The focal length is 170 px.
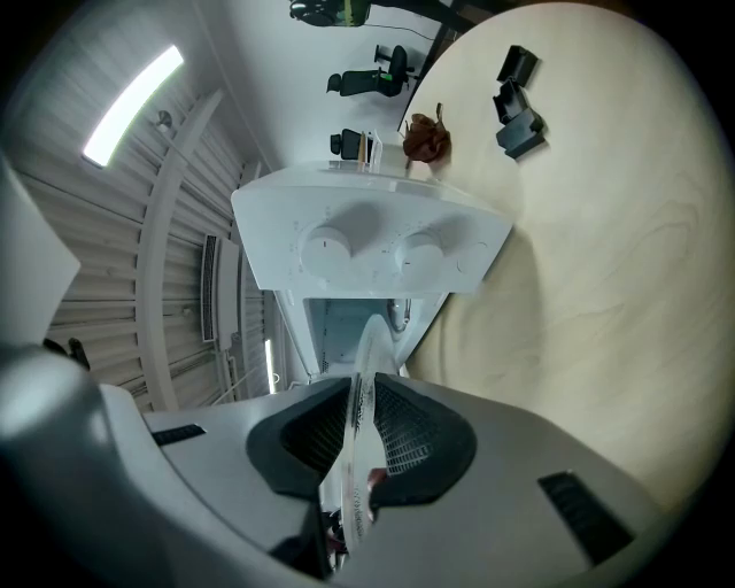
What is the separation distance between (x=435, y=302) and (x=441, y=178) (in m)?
0.231

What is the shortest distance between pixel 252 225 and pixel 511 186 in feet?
0.842

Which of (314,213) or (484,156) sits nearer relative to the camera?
(314,213)

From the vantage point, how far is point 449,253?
15.0cm

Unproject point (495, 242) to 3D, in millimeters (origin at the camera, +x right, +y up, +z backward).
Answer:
(129, 49, -145)

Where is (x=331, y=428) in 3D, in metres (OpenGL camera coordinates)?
(-0.019, -0.075, -0.080)

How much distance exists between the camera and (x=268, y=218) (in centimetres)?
11.2

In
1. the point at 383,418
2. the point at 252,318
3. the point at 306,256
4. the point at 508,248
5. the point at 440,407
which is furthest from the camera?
the point at 252,318

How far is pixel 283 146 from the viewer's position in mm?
2351

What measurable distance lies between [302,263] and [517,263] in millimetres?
208

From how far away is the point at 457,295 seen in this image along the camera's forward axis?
25.0cm

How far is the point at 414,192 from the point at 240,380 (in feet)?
11.847

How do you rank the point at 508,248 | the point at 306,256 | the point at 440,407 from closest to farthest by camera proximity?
1. the point at 440,407
2. the point at 306,256
3. the point at 508,248

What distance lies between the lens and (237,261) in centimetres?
245.2

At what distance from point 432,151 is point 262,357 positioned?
447.1cm

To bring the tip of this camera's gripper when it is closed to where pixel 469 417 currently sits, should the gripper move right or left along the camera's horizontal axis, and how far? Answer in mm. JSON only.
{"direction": "right", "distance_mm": 51}

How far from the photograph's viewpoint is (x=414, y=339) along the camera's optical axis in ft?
1.080

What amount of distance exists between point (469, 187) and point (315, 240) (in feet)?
0.783

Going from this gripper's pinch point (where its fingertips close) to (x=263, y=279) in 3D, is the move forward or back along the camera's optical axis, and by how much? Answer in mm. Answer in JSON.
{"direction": "forward", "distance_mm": 44}

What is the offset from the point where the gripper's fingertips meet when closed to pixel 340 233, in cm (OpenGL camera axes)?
(-1.1, 9.6, -1.7)

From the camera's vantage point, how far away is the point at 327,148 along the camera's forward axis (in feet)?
8.215

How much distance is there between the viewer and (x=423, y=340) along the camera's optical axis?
359 millimetres

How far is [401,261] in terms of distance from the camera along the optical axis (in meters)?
0.134

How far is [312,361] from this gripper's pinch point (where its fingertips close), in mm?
290

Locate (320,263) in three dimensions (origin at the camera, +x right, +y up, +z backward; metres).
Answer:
(-0.033, 0.021, -0.125)

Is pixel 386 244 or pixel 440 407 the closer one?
pixel 440 407

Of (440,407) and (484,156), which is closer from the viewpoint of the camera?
(440,407)
